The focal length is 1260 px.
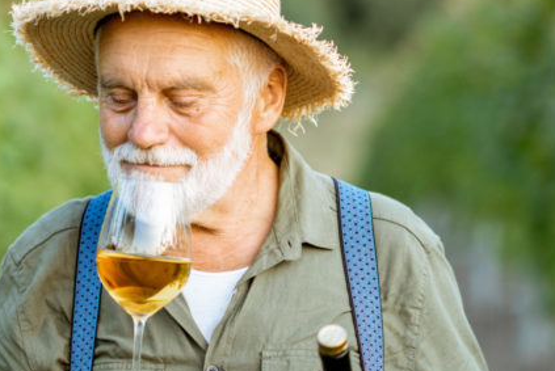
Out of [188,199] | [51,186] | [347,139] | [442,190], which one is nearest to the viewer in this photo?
[188,199]

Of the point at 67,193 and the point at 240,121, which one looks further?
the point at 67,193

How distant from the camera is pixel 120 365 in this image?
7.11 feet

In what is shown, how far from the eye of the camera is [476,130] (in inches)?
560

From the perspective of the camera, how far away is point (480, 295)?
19.1 metres

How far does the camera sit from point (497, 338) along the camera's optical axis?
53.6 ft

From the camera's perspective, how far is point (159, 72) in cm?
211

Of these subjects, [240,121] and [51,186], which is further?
[51,186]

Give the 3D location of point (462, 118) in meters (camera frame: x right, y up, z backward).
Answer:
(2.35, 0.85, -16.20)

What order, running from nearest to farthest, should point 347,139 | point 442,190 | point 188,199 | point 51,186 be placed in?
1. point 188,199
2. point 51,186
3. point 442,190
4. point 347,139

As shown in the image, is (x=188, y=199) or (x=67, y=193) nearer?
(x=188, y=199)

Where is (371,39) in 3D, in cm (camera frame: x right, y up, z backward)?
(500, 770, -6766)

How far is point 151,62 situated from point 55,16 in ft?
0.76

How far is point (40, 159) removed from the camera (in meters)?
10.1

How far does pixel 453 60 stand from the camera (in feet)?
58.1

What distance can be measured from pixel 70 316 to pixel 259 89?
53cm

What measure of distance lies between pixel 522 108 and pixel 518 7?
1.89 metres

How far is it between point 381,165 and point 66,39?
2790 centimetres

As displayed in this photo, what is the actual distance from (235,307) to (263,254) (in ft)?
0.34

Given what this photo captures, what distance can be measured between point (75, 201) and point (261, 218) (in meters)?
0.35

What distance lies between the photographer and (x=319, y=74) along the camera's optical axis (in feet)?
7.73

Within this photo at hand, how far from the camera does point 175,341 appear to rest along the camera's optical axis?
218cm

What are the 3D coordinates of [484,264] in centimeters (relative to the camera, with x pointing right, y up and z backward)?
(304, -116, -1856)
